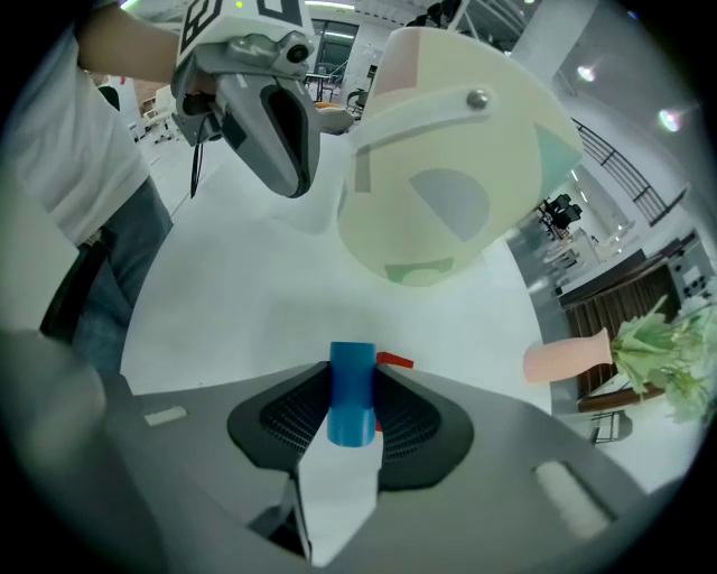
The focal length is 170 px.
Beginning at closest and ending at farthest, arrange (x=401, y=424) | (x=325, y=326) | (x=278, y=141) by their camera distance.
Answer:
(x=401, y=424)
(x=278, y=141)
(x=325, y=326)

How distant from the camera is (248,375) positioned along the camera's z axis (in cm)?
10.8

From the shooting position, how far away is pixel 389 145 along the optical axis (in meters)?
0.086

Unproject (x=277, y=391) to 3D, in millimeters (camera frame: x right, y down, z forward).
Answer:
(-34, 48, 62)

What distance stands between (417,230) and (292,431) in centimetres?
14.3

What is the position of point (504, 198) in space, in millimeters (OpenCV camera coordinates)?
(90, -50, 77)

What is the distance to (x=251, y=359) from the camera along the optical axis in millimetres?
114

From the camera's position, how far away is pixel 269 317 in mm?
132

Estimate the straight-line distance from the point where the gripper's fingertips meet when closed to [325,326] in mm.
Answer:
42

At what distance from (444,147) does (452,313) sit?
0.556ft

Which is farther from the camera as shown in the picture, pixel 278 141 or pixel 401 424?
pixel 278 141

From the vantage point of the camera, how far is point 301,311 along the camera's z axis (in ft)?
0.464

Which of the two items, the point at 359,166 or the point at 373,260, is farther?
the point at 373,260

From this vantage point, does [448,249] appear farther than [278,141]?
Yes

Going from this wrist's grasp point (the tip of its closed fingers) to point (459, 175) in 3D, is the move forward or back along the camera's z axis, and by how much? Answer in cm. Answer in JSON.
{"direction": "back", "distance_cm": 3.0}

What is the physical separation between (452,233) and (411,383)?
0.332 feet

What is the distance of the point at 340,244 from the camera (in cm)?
18.2

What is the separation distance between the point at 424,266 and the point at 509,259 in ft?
0.989

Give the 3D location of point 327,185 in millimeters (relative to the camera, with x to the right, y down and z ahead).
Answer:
(-40, -139, 223)

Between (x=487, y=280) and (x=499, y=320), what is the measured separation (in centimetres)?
6.4

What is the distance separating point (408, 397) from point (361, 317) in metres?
0.089

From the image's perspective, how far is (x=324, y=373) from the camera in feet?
0.321

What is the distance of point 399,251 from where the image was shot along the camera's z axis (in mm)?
141

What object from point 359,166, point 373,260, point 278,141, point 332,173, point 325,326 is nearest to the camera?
point 278,141

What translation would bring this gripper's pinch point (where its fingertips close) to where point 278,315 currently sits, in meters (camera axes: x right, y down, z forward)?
(-0.058, -0.025, 0.028)

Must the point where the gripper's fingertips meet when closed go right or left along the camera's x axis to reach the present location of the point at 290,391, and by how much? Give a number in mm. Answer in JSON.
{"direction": "left", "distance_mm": 22}

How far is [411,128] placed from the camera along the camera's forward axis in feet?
0.233
